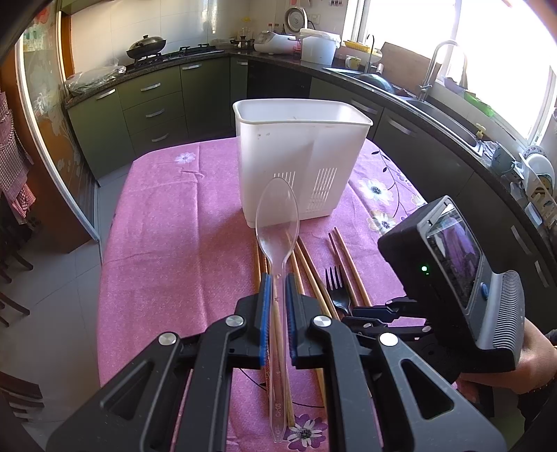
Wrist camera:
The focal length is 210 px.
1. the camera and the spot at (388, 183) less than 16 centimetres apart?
nope
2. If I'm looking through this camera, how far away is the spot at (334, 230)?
approx. 30.2 centimetres
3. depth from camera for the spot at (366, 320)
approx. 17.4 centimetres
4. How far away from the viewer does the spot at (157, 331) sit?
approx. 19.2 centimetres
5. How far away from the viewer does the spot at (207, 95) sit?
approx. 138.8 centimetres
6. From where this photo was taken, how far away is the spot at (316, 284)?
approx. 24.4 centimetres
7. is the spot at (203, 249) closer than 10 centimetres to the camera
nope
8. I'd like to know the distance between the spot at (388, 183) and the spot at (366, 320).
approx. 31.8 centimetres
